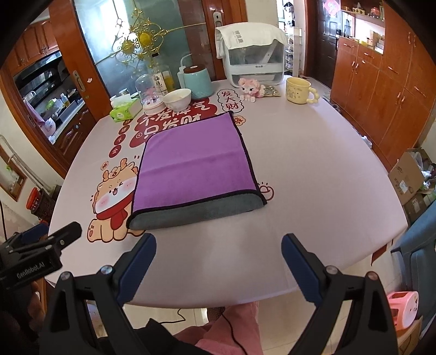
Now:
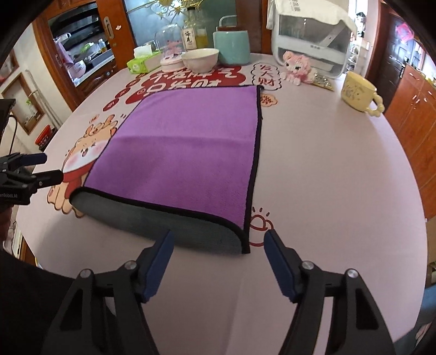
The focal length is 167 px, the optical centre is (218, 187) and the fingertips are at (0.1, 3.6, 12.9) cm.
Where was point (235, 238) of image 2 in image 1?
[257, 197]
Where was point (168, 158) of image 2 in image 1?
[197, 173]
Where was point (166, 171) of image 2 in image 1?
[200, 180]
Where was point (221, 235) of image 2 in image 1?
[250, 198]
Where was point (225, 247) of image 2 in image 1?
[254, 204]
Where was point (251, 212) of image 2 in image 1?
[258, 185]
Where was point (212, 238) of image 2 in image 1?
[245, 201]
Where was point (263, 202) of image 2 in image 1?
[262, 179]
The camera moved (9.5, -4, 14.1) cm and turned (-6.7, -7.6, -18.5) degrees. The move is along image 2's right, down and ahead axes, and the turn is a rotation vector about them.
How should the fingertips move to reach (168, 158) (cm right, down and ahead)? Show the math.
Same point in image 1: (197, 173)
Lens distortion: small
Without the rotation = (197, 173) rotated by (6.7, 7.6, 18.5) degrees = (227, 151)
Parallax in x = 227 - 168 = 59 px
Pixels from centre = 227 - 218 = 9 px
Depth = (focal length * move right - pixels from centre * move ahead) / parallax = (167 * 9.5 - 9 * 14.1) / 59 = (1586.5 - 126.9) / 59 = 1459.6 / 59 = 24.7 cm
Right of the camera ≈ -7.7 cm
Down from the camera ≈ -4.5 cm
Offset = (right, down, depth) - fingertips = (-7.7, -4.5, 24.7) - (0.1, 3.6, 12.9) = (-7.8, -8.1, 11.8) cm
Would closing now pinch that exact spot? no
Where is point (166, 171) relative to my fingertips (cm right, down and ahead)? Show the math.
Same point in image 1: (200, 180)
Lens distortion: small
Without the rotation = (200, 180) rotated by (6.7, 7.6, 18.5) degrees = (228, 159)
Parallax in x = 228 - 166 = 62 px
Pixels from centre = 228 - 218 = 10 px
Depth = (focal length * move right - pixels from centre * move ahead) / parallax = (167 * 9.5 - 10 * 14.1) / 62 = (1586.5 - 141) / 62 = 1445.5 / 62 = 23.3 cm
Right of the camera ≈ -7.6 cm
Down from the camera ≈ -2.4 cm
Offset = (right, down, depth) - fingertips = (-7.6, -2.4, 23.3) - (0.1, 3.6, 12.9) = (-7.7, -6.0, 10.4) cm
Would closing now pinch that exact spot? no
